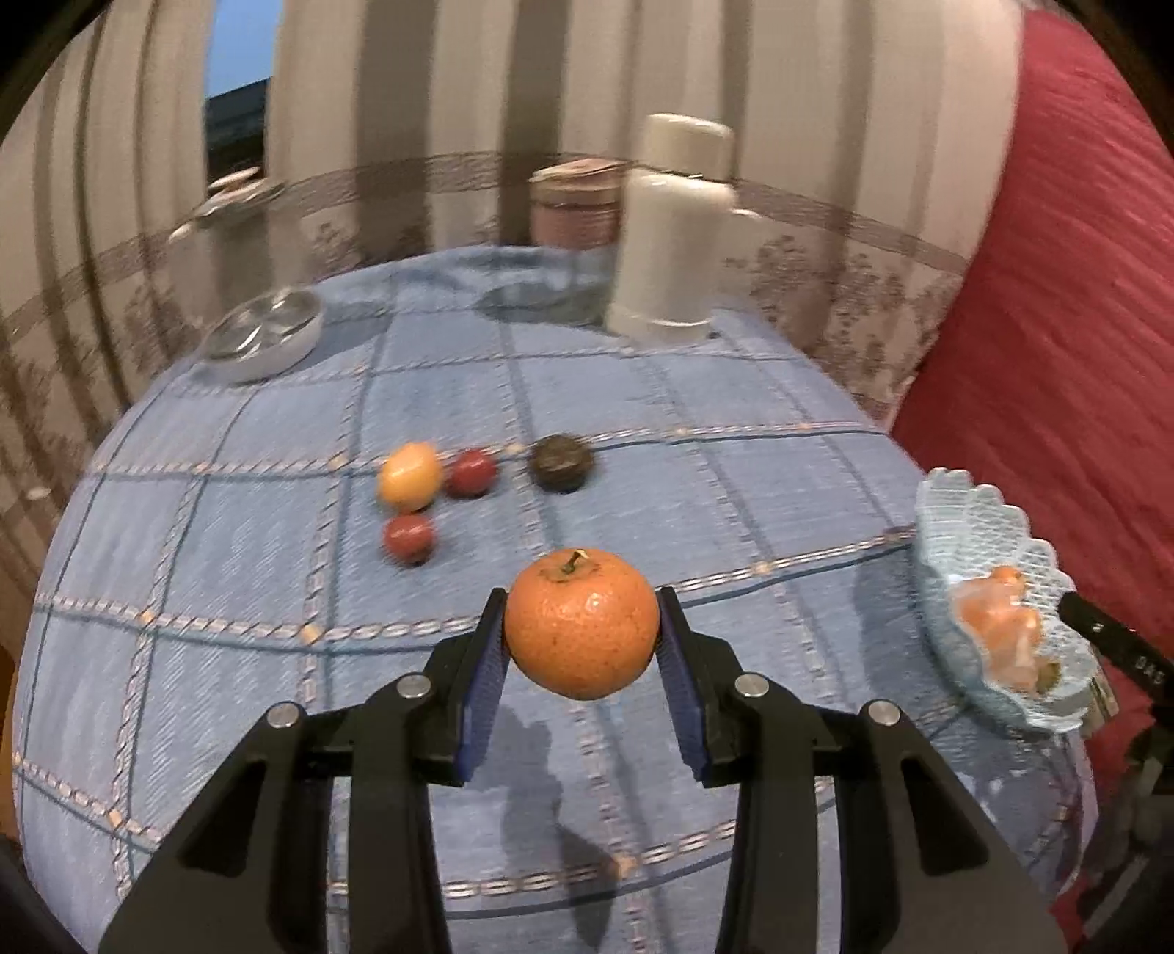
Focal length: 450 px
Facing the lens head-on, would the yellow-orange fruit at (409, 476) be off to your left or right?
right
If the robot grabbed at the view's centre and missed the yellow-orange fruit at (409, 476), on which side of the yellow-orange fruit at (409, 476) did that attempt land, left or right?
right
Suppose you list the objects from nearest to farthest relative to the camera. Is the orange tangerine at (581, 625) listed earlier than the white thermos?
yes
